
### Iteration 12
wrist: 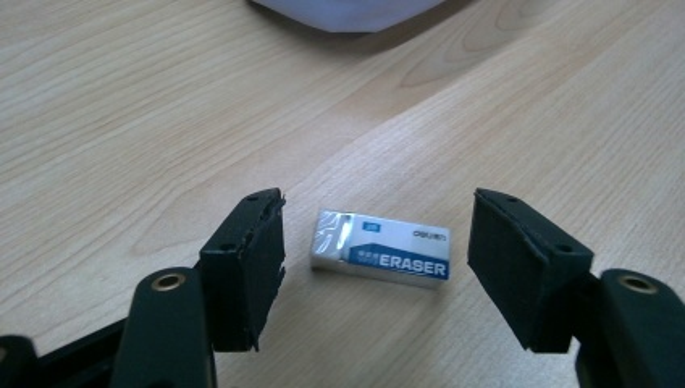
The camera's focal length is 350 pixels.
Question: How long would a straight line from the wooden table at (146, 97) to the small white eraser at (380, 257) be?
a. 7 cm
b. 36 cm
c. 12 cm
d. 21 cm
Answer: c. 12 cm

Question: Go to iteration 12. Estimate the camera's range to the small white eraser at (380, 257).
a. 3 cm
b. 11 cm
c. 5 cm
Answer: b. 11 cm


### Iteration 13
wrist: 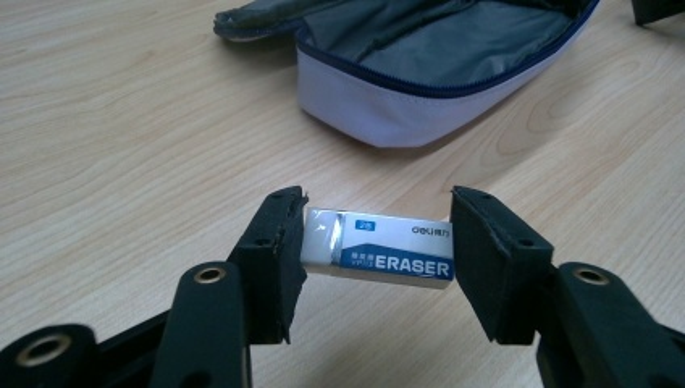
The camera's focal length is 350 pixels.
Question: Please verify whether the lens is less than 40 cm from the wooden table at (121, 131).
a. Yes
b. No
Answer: a. Yes

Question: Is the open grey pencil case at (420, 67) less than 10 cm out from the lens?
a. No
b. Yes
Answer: a. No

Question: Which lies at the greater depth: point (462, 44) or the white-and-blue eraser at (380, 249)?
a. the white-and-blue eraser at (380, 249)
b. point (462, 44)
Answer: b. point (462, 44)

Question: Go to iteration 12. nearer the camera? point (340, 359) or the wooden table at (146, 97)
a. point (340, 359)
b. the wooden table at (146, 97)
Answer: a. point (340, 359)

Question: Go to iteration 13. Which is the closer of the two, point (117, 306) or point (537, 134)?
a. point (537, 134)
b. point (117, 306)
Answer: b. point (117, 306)

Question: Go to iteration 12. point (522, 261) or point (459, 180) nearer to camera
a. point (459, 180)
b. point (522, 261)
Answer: b. point (522, 261)

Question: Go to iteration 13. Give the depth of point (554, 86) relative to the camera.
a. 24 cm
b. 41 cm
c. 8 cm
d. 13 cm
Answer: a. 24 cm

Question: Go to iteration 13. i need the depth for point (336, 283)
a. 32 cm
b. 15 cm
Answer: b. 15 cm

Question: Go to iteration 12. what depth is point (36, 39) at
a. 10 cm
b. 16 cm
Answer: b. 16 cm

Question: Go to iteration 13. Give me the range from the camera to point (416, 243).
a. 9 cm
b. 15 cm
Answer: a. 9 cm

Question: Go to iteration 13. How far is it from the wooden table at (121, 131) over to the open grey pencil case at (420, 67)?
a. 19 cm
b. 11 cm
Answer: a. 19 cm

